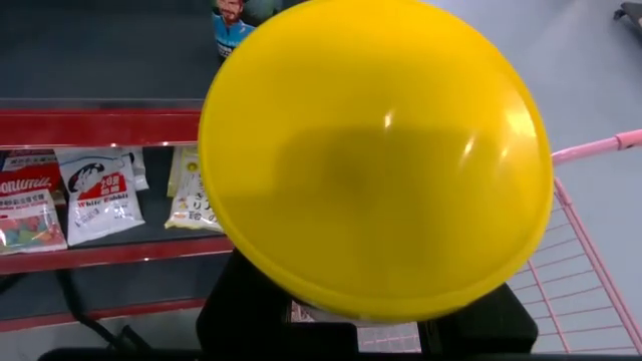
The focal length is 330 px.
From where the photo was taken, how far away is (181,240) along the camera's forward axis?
69.1cm

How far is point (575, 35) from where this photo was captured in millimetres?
2210

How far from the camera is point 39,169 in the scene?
2.186 ft

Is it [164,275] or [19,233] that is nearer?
[19,233]

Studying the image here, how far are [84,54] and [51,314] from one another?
93.6 centimetres

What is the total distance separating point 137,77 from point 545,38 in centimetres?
258.9

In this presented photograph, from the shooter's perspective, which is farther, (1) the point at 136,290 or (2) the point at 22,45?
(1) the point at 136,290

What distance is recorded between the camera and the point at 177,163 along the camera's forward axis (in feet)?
2.440

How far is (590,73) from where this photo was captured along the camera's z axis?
210.0cm

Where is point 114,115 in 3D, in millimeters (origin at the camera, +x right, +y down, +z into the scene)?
(-204, -68, 330)

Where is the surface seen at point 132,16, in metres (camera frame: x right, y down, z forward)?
(-0.223, -0.200, 0.396)

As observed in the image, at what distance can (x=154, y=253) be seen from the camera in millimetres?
699

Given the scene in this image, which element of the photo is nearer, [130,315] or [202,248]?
[202,248]

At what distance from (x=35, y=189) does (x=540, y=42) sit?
263.2 cm

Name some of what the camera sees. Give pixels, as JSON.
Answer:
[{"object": "yellow lid", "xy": [376, 150]}]

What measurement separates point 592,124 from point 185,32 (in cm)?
232.5

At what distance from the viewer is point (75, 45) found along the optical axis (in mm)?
358

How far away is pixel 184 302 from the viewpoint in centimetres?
101.9
